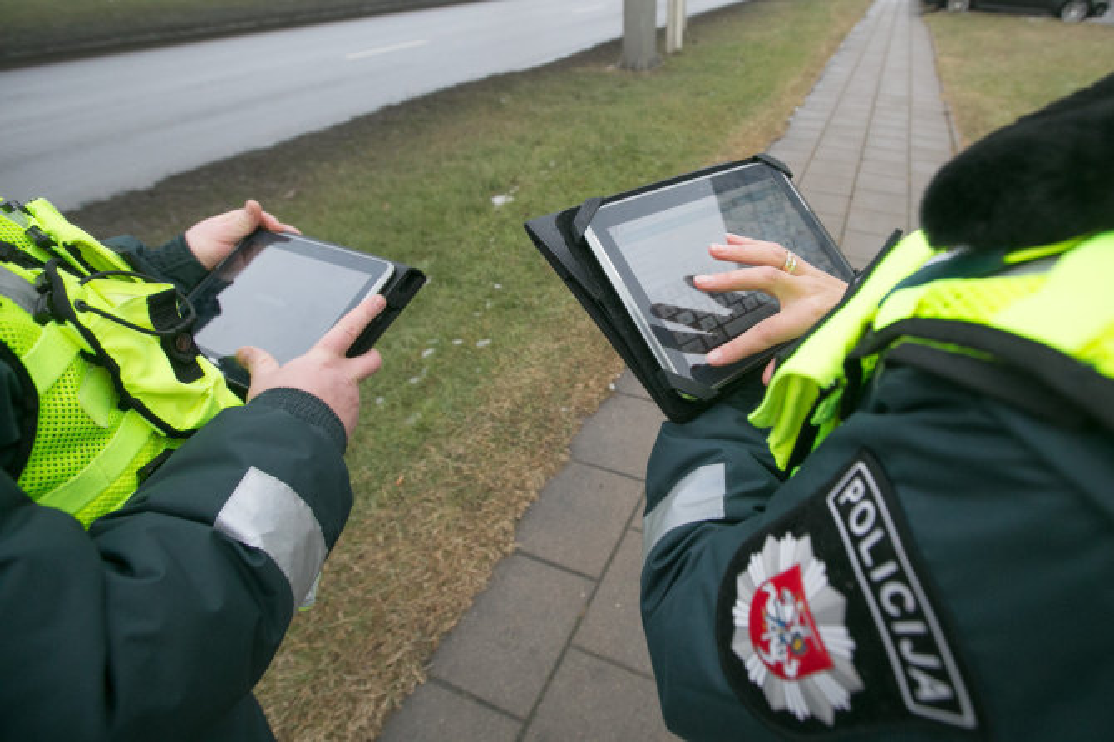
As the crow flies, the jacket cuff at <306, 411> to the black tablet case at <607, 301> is 25.8 centimeters.
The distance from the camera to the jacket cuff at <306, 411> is 59.1 centimeters.
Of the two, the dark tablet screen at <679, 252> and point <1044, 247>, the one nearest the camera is point <1044, 247>.
